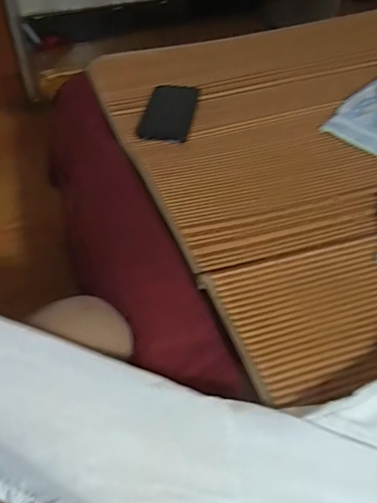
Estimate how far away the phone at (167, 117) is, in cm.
72.8
